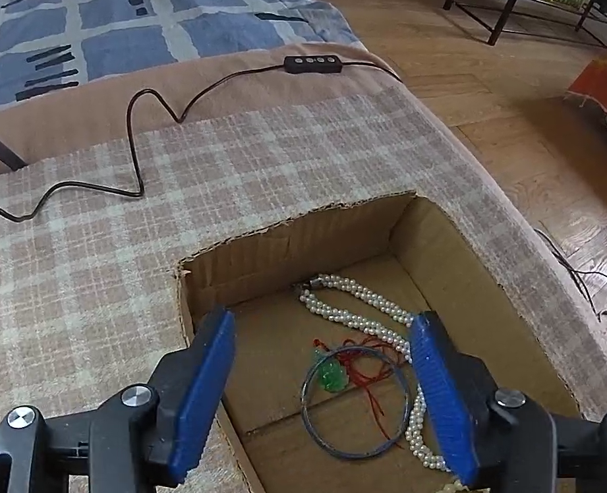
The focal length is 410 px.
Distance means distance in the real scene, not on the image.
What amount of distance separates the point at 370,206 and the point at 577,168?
3.708 feet

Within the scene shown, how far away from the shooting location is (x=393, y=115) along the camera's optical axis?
15.73 inches

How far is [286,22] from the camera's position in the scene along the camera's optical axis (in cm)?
52.9

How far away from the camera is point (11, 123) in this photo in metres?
0.31

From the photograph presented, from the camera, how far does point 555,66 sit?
57.68 inches

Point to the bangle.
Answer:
(357, 403)

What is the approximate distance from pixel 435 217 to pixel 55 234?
270 millimetres

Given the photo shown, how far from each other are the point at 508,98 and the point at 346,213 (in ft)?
4.00

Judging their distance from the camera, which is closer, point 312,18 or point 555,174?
point 312,18

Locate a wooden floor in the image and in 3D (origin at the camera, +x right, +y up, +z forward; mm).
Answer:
(548, 109), at (869, 472, 1193)

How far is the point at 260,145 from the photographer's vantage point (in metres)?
0.35

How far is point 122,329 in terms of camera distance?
23.8 cm

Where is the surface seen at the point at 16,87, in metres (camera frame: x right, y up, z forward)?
(-0.345, 0.179, 0.366)

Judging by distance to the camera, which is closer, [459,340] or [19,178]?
[459,340]

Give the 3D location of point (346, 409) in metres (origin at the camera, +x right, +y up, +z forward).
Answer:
(0.025, -0.098, 0.229)

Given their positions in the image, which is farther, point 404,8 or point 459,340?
point 404,8

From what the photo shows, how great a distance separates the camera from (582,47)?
1.86 metres

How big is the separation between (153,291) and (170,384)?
0.19 m

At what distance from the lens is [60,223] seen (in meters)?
0.27
